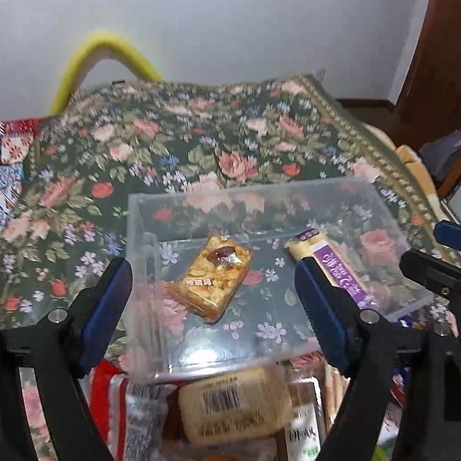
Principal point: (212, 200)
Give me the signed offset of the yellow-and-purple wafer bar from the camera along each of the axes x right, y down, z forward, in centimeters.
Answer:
(12.4, 7.7, 25.1)
